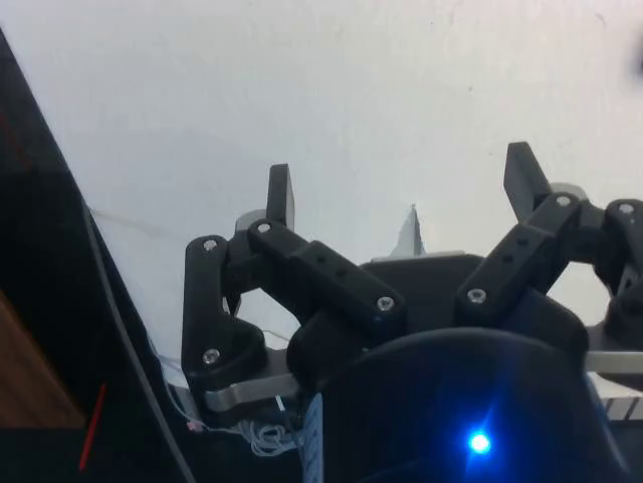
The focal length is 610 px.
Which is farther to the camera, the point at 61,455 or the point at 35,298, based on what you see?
the point at 35,298

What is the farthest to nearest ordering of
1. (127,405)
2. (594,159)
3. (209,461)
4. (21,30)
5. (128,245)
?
(127,405), (209,461), (128,245), (594,159), (21,30)

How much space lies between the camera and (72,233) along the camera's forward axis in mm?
1265

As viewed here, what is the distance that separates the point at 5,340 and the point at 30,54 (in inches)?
21.38

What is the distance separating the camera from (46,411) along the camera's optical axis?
1.100 m

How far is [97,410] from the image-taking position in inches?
45.94

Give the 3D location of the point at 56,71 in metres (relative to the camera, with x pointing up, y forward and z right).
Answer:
(0.172, 0.590, -0.255)

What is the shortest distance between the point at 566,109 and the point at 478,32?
126mm

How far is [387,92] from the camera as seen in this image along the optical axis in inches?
23.43

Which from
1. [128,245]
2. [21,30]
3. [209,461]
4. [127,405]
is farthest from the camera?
[127,405]

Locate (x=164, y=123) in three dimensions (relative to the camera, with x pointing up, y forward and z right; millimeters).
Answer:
(132, 626, -162)

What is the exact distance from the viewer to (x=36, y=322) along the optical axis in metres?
1.185

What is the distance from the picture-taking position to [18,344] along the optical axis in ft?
3.169

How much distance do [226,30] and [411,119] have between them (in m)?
0.198

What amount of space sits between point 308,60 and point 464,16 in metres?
0.144

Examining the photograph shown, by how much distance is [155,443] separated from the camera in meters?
1.134

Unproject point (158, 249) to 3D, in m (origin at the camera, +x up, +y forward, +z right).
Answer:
(0.004, 0.758, -0.205)

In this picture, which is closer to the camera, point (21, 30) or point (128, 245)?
point (21, 30)

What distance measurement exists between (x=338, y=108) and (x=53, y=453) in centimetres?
86.9

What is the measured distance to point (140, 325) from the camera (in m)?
0.894

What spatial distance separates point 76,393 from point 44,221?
0.360 metres

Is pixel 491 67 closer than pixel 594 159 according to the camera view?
Yes

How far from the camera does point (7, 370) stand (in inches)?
39.71
